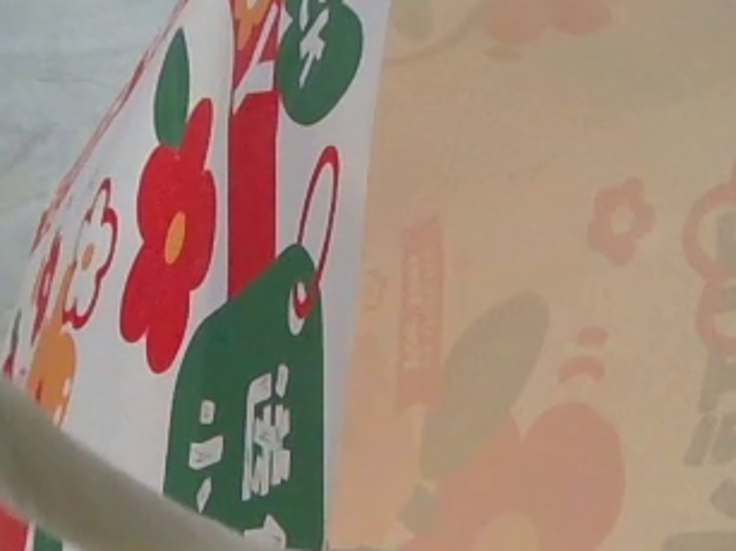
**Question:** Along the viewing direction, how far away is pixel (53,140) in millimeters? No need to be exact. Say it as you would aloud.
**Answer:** four hundred twenty-eight millimetres

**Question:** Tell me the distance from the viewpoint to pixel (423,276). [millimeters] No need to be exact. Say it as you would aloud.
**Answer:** three hundred seventy-two millimetres

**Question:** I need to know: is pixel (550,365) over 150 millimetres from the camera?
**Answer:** yes

